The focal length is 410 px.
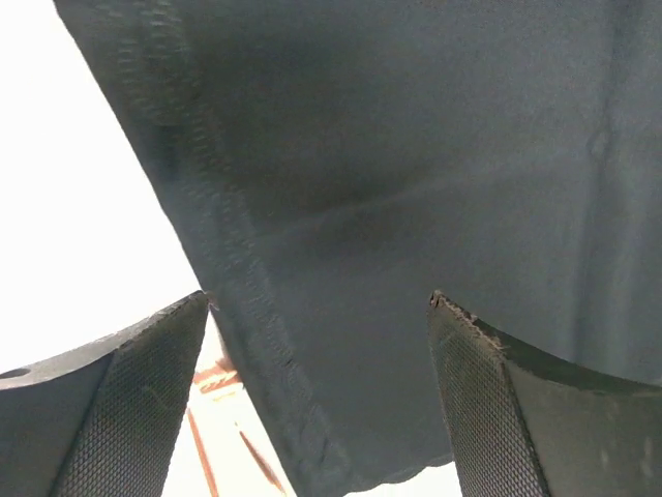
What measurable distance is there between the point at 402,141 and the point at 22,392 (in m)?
0.187

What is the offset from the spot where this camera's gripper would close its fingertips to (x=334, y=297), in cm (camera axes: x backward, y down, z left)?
(-9.1, 1.0, -0.8)

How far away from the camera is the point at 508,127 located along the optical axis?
218 mm

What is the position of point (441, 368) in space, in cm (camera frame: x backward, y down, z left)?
(-12.9, 3.7, -3.5)

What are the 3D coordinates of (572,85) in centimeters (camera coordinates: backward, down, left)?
(-21.4, -8.9, -12.9)

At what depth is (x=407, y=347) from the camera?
0.270m

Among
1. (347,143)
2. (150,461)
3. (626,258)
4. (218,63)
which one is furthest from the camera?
(626,258)

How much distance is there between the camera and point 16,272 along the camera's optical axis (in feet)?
0.642

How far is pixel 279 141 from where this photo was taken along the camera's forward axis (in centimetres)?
19.5

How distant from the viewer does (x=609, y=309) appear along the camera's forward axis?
0.973 ft

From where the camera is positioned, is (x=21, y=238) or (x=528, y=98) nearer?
(x=21, y=238)

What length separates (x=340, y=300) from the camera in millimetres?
243

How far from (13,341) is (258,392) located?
0.137 m

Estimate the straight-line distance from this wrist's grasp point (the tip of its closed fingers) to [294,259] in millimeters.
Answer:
77

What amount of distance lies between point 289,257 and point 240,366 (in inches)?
3.09

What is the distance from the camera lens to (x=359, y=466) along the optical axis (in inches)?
12.37

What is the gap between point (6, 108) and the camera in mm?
166

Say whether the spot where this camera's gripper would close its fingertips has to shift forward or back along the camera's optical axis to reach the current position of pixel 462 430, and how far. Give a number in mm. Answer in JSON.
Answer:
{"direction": "back", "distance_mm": 41}

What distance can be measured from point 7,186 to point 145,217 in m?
0.058

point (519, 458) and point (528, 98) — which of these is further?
point (528, 98)

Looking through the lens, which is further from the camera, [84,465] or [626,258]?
[626,258]

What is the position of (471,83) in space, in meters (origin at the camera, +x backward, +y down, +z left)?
(-0.203, -0.085, -0.070)

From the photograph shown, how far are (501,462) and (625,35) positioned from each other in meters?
0.231

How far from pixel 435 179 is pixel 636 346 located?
24.2 centimetres

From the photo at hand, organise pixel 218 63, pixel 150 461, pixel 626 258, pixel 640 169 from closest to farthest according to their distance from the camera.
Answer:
pixel 150 461 < pixel 218 63 < pixel 640 169 < pixel 626 258

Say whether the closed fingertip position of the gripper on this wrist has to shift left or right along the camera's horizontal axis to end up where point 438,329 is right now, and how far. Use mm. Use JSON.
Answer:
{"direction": "right", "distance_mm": 41}

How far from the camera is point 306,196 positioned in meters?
0.210
